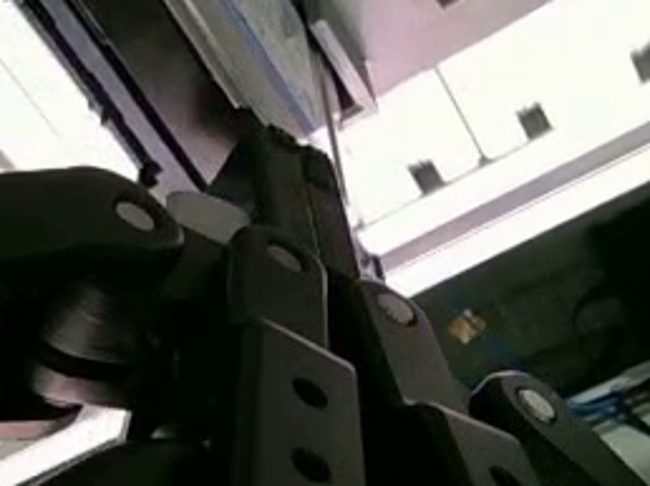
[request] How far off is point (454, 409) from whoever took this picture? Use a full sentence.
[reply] Along the camera's viewing axis, point (454, 409) is 11.5 cm out.
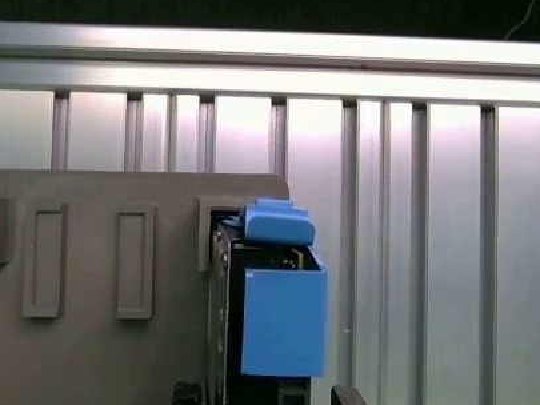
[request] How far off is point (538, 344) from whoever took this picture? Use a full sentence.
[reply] Along the camera's viewing axis, point (538, 344) is 30.8 cm out.
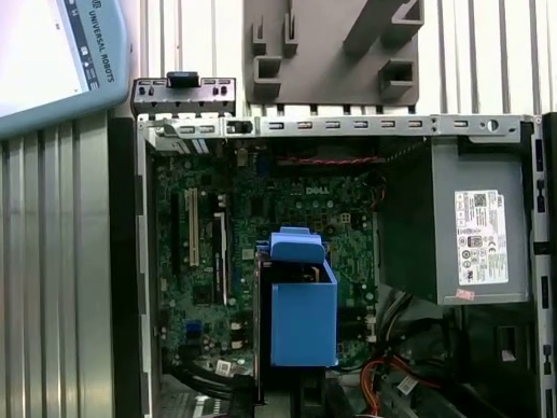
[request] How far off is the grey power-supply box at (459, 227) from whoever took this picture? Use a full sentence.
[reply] Along the camera's viewing axis, the grey power-supply box at (459, 227) is 35.5 cm out.
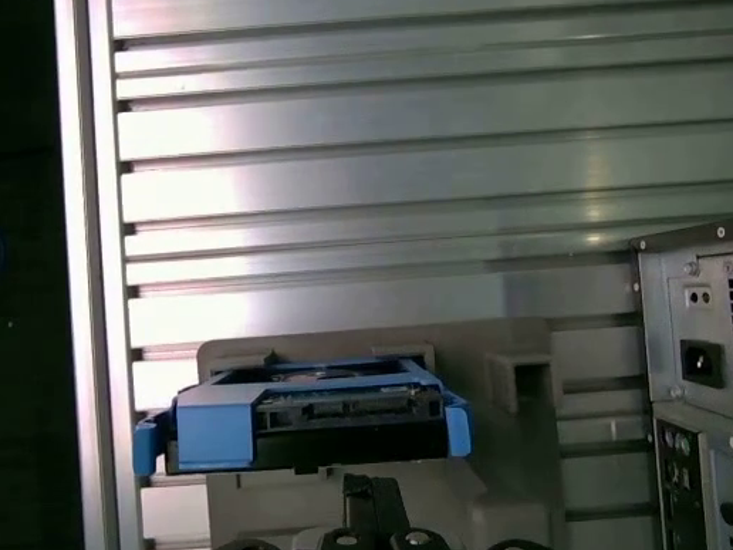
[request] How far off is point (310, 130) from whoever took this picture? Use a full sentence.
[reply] Along the camera's viewing axis, point (310, 130) is 35.6 cm out.
